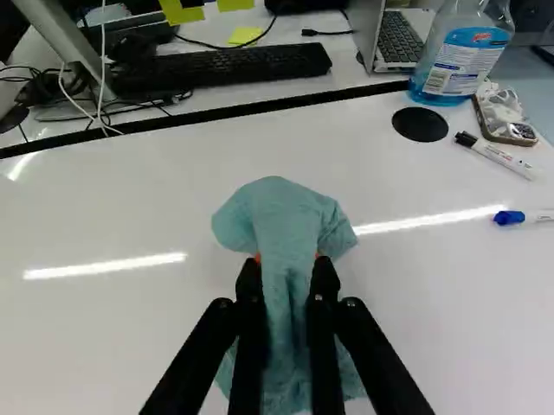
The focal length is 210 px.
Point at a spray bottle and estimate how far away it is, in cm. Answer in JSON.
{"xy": [460, 57], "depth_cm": 29.6}
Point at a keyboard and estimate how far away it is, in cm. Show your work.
Location: (220, 69)
Edge pixels: (113, 78), (328, 57)
Size in the image = sqrt((328 - 113)**2 + (78 - 57)**2) = 216 px
Physical size ~ 43.1 cm
Depth = focal length * physical size / size in the image = 210 * 43.1 / 216 = 41.9 cm
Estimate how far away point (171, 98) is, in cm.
39.2
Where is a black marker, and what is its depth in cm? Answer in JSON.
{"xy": [492, 153], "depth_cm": 29.3}
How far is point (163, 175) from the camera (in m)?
0.32
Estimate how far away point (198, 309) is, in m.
0.22
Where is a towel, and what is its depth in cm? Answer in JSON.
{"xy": [291, 217], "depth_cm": 14.7}
